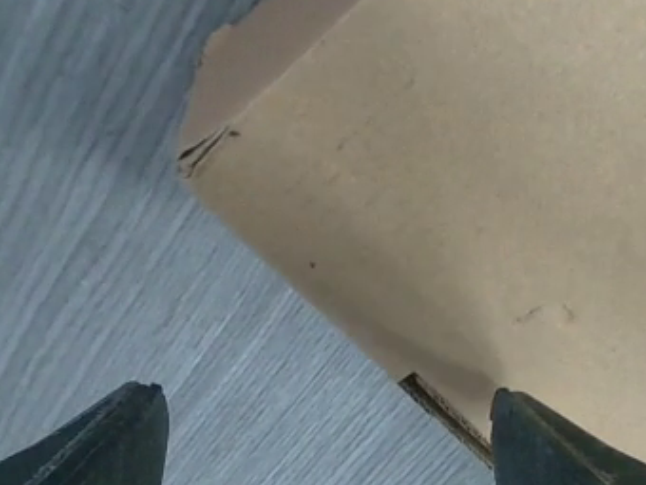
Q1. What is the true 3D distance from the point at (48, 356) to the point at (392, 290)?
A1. 121 mm.

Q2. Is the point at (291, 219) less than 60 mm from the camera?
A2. Nope.

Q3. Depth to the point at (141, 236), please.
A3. 199 mm.

